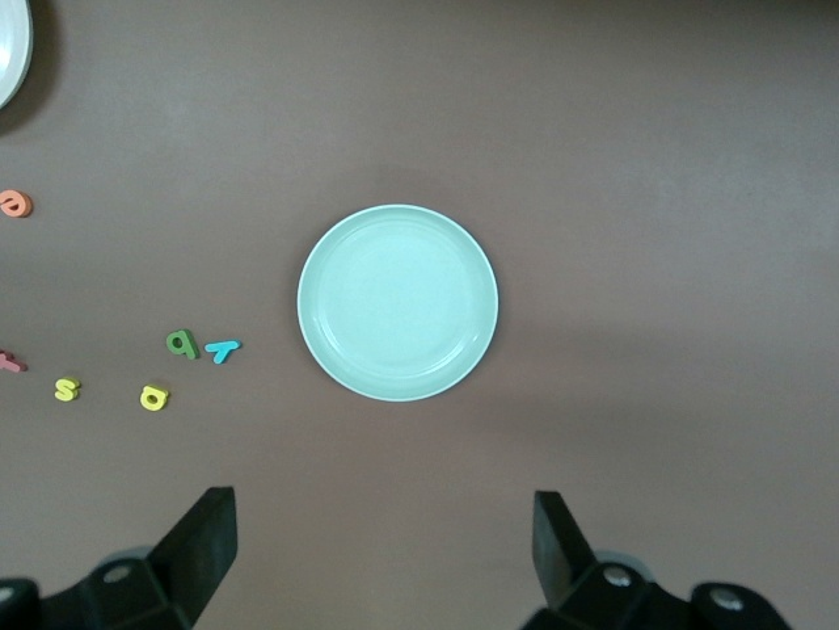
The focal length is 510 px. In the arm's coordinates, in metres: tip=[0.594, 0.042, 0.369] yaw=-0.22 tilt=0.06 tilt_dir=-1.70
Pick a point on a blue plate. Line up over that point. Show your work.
Blue plate: pixel (397, 292)
Spot straight below the gripper: (406, 312)
Error right in the image ≈ -0.009 m
Error up in the image ≈ 0.022 m
Image right, in the arm's axes = (cos(yaw), sin(yaw)) = (cos(-0.22), sin(-0.22)) = (0.976, -0.218)
Image up, in the arm's axes = (-sin(yaw), cos(yaw)) = (0.218, 0.976)
Move = error right × image right + error up × image up = -0.009 × (0.976, -0.218) + 0.022 × (0.218, 0.976) = (-0.004, 0.023) m
Target = tip + move = (0.594, 0.042) + (-0.004, 0.023) = (0.590, 0.065) m
Distance to move = √((-0.004)² + 0.023²) = 0.023 m
Lined up before moving (within 0.02 m)? 0.023 ≥ 0.02, so no
